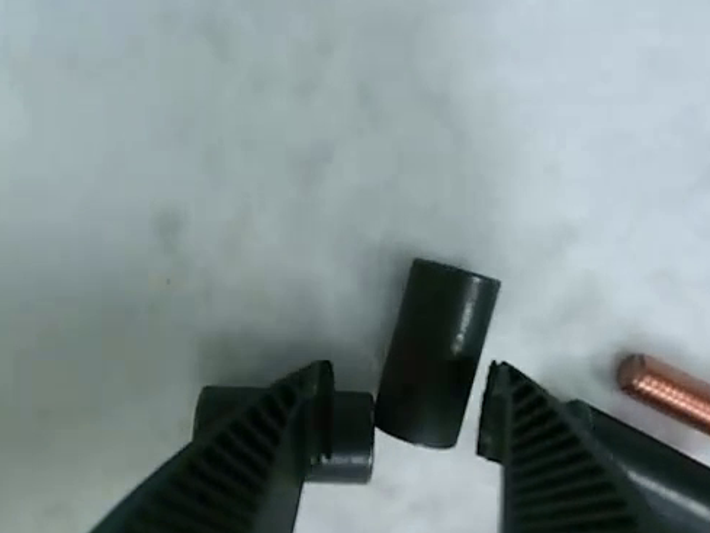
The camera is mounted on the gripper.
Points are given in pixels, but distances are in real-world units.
> Say how far the point at (420, 408) is from the point at (314, 495). No need to be exact. Answer in a sentence.
My estimate is 3 centimetres.
> distance camera the sleeve at (443, 340)
No need to be exact. Answer in a sentence.
It's 12 centimetres away.
> Report the depth value at the point at (137, 90). No need to be exact. Answer in a sentence.
The depth is 13 centimetres.
> How far off is the point at (420, 408) from whoever took this picture? No need to be exact. Tell me briefly.
Close to 12 centimetres.
> How far is the point at (314, 495) from me, looking through this camera? No need to be exact. Tell me briefly.
Around 13 centimetres.
